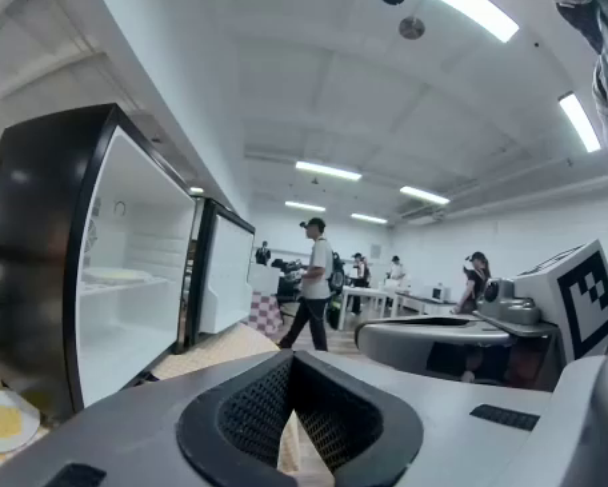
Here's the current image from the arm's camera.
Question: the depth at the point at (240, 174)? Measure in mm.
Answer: 4294 millimeters

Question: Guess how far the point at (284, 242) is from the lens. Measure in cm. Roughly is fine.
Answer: 557 centimeters

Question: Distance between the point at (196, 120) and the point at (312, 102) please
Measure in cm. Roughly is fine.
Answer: 178 centimeters

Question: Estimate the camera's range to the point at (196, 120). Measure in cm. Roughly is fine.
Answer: 179 centimeters

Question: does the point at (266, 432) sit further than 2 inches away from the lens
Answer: yes

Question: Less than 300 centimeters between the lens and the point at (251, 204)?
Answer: no

